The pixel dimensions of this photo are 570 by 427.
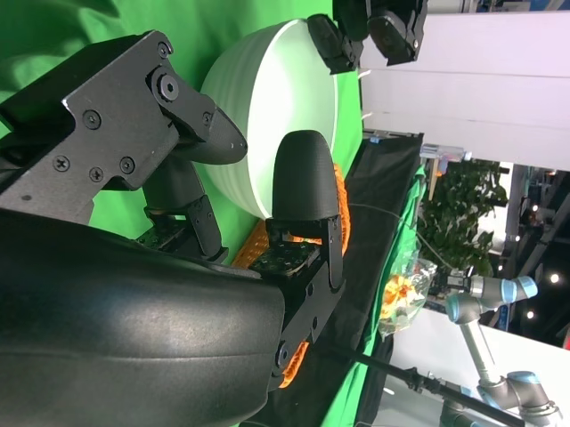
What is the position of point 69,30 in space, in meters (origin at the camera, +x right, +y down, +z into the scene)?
(-0.143, -0.119, 0.223)

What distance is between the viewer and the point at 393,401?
162.0 centimetres

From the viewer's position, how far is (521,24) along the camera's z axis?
6.745 ft

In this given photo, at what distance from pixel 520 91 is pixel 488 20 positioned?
55.9 cm

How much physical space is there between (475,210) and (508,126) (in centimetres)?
254.1

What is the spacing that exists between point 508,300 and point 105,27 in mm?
1350

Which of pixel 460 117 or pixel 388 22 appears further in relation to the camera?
pixel 460 117

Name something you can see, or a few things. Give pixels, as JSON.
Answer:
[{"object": "bowl", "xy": [272, 99]}]

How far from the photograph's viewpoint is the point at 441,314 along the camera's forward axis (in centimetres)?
202.3

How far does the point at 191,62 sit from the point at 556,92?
2766mm

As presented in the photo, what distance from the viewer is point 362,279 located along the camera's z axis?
1.057 m

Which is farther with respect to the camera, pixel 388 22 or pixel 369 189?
pixel 369 189

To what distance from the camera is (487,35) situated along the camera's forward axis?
7.130ft

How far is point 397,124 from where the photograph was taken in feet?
9.892

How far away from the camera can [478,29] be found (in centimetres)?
217.3

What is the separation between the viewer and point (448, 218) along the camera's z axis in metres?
4.836

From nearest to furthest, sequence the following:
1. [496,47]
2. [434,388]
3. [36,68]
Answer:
[36,68] → [434,388] → [496,47]

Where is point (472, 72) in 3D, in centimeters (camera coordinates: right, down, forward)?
(128.2, -98.2, 239.8)
